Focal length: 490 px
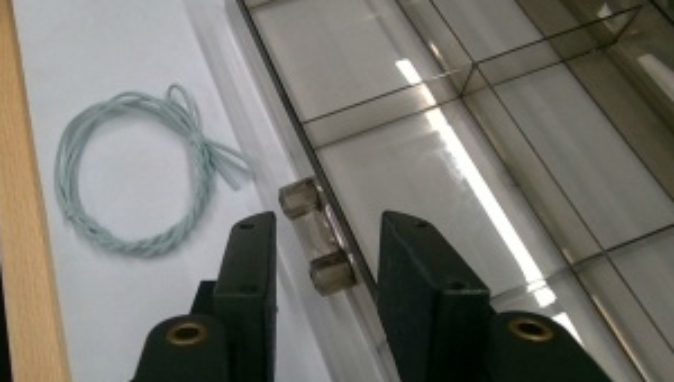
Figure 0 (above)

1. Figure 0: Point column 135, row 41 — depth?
around 191 mm
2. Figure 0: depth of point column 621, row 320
around 154 mm
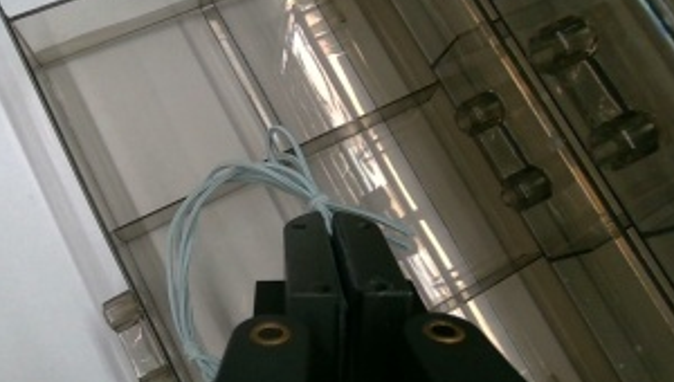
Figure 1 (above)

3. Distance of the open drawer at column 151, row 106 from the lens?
around 175 mm
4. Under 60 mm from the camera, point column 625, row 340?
no
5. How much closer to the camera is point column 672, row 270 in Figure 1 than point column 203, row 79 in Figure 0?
60 mm
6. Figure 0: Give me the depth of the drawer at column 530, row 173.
around 175 mm
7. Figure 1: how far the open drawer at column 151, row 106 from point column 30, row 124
around 42 mm
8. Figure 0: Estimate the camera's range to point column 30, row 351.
around 152 mm
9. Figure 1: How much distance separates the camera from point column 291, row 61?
around 196 mm
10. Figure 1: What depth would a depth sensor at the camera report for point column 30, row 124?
around 161 mm
